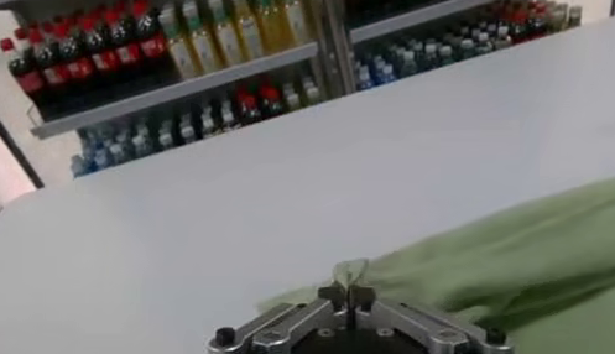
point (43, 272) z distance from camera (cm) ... 44
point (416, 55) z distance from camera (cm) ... 143
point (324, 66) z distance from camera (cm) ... 129
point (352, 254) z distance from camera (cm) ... 35
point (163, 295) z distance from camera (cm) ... 36
